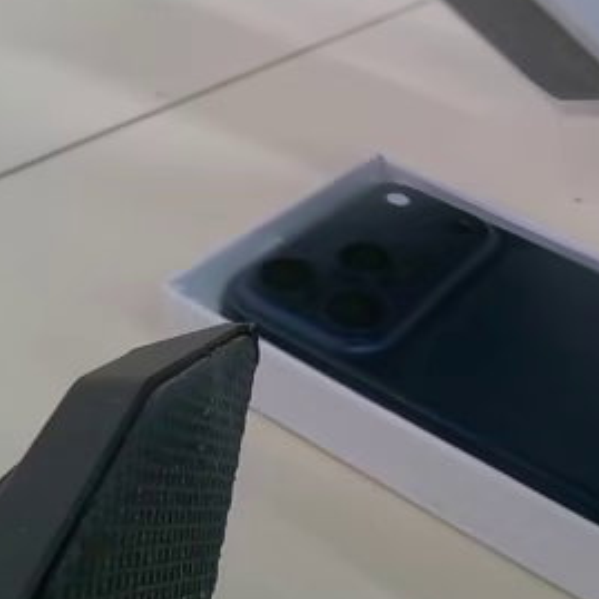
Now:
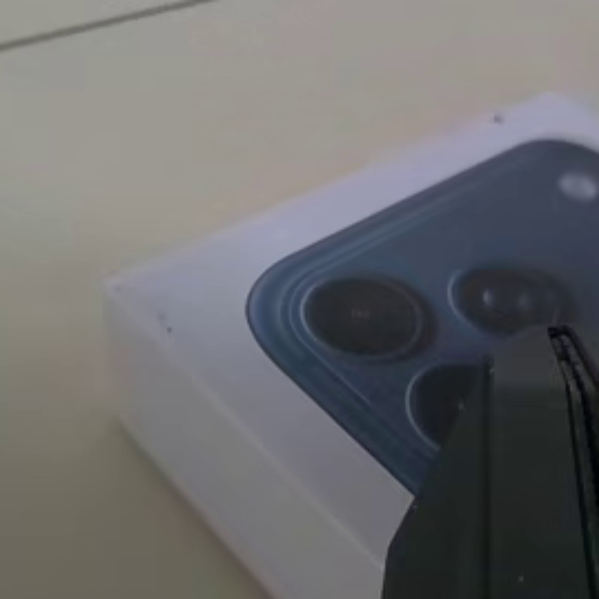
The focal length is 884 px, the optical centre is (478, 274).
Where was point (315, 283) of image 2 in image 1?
[277, 232]
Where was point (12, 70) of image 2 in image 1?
[41, 170]
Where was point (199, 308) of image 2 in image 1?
[217, 250]
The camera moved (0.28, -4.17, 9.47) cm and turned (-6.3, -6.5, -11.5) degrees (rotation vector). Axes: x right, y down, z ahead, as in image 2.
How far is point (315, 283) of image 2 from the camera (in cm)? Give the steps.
Match in image 1: (277, 232)
Lens distortion: small
Corrected for the turn = (277, 232) rotated by (6.3, 6.5, 11.5) degrees = (400, 107)
Parallax in y = 107 - 283 = -176 px
Pixels from centre = 107 - 274 = -167 px
Depth = (focal length · move down - pixels from centre · move ahead) / parallax = (884 · (-4.17) - (-167) · 9.47) / (-176) = (-3686.28 - (-1581.49)) / (-176) = -2104.79 / (-176) = 12.0 cm
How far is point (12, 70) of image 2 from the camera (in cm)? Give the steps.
Match in image 1: (41, 170)
Lens distortion: too large to triangulate
Depth ≈ 17.0 cm
